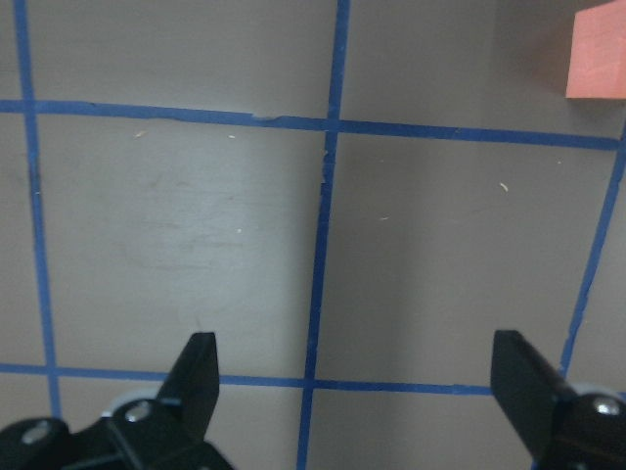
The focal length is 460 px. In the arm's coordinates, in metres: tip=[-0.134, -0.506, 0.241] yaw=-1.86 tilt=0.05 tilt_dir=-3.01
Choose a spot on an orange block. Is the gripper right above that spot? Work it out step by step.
Orange block: pixel (599, 41)
Spot straight below the gripper: (334, 210)
Offset right in the image ≈ 0.186 m
Offset up in the image ≈ 0.123 m
Image right, in the arm's axes = (cos(yaw), sin(yaw)) = (cos(-1.86), sin(-1.86)) = (-0.285, -0.958)
Image up, in the arm's axes = (-sin(yaw), cos(yaw)) = (0.958, -0.285)
Move = offset right × image right + offset up × image up = 0.186 × (-0.285, -0.958) + 0.123 × (0.958, -0.285) = (0.065, -0.213) m
Goal = tip + move = (-0.134, -0.506) + (0.065, -0.213) = (-0.069, -0.719) m
Length of the move = √(0.065² + (-0.213)²) = 0.223 m
Lined up (within 0.02 m)? 0.223 ≥ 0.02, so no
